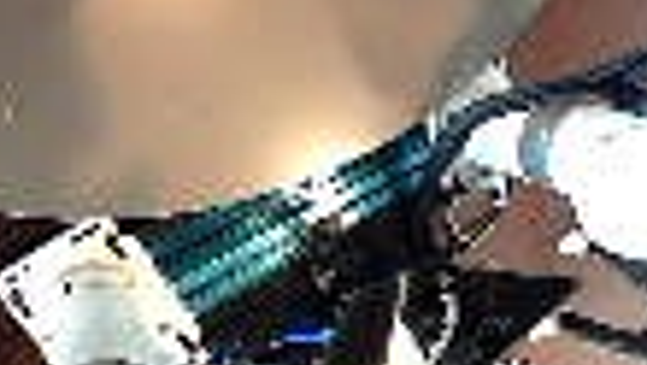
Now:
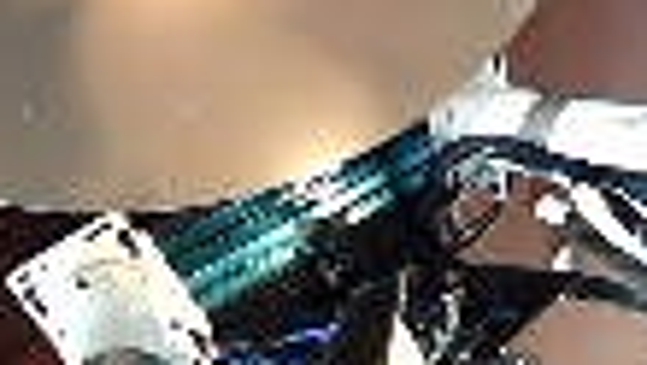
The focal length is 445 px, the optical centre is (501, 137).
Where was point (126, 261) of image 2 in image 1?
[113, 266]
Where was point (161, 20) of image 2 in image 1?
[152, 17]
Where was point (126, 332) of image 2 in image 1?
[113, 339]
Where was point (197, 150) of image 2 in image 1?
[194, 149]
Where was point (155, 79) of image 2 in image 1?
[146, 78]
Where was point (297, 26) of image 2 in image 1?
[293, 25]
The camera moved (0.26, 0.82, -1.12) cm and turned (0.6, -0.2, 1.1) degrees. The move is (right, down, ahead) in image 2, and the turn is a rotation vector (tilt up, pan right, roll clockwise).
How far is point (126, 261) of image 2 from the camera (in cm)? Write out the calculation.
In image 1: (113, 266)
Lens distortion: too large to triangulate
Estimated depth ≈ 29.8 cm
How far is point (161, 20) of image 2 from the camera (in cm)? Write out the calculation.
In image 1: (152, 17)
Lens distortion: too large to triangulate
Estimated depth ≈ 25.1 cm
